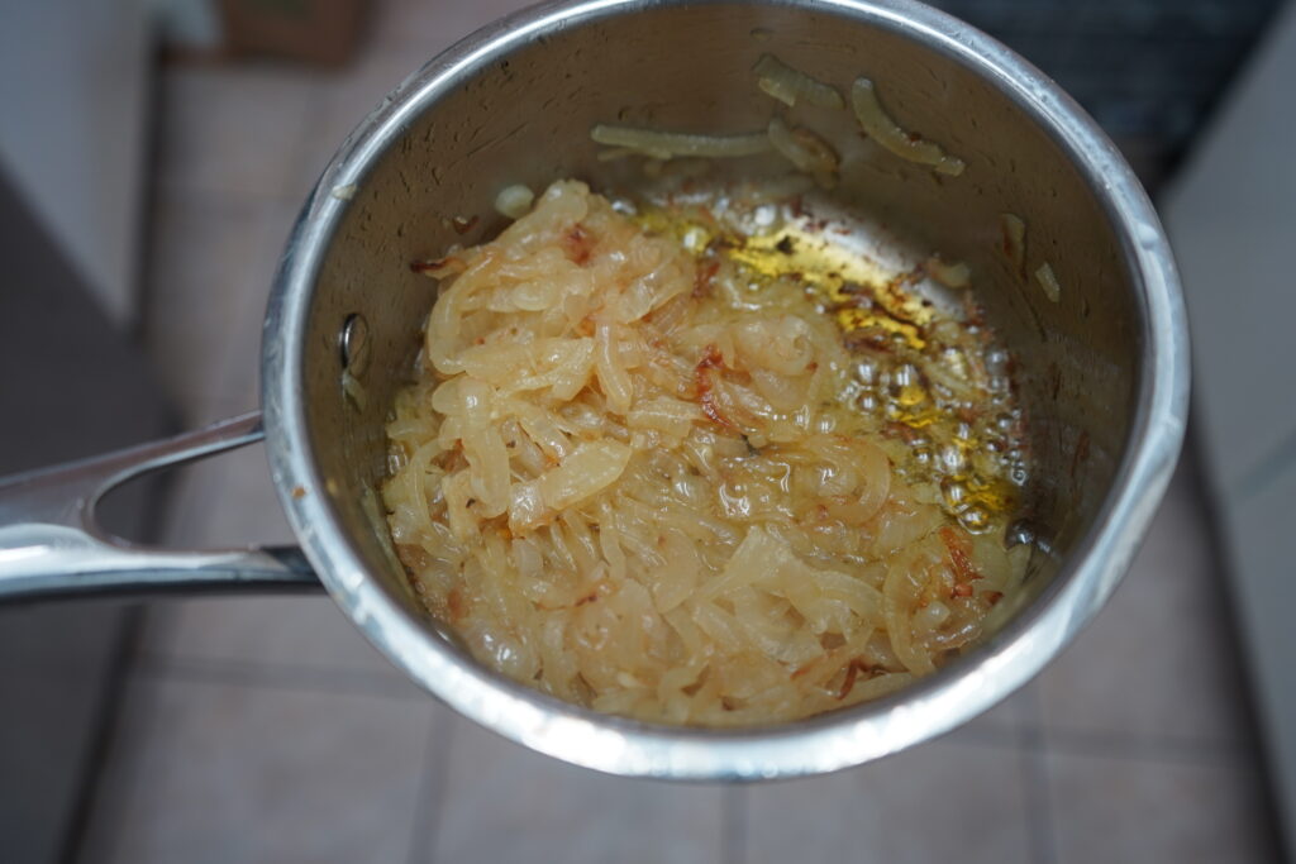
Input: Need depth of the onion slice seen at (681,143) from the camera. In centimeters, please. Return JSON.
Output: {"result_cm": 31.4}
Input: what depth is the caramelized onion pile at
In centimeters, please. Return JSON.
Output: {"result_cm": 28.8}
Input: Determine whether point (727,507) is located at a distance greater than 40 cm from the camera. Return JSON.
Output: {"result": false}
Input: Please give distance of the onion slice seen at (681,143) from the caramelized onion pile seen at (662,483). In centimeters, please. Return JSON.
Output: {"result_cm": 7.7}
Input: Where along the depth axis is point (452,191), counting from the camera (centimeters)? Return JSON.
Output: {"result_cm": 29.4}
Input: Say the depth of point (775,443). In centimeters, please. Return JSON.
Output: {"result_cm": 29.5}
